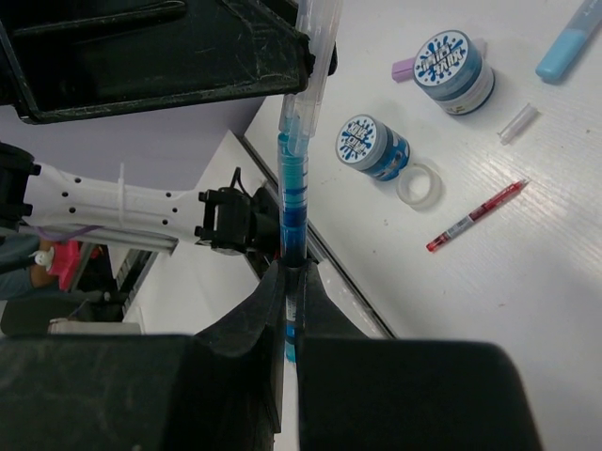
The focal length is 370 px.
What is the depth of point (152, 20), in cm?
9.6
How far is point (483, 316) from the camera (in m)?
0.366
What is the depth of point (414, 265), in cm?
42.9
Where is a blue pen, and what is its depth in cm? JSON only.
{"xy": [586, 19], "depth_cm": 34.2}
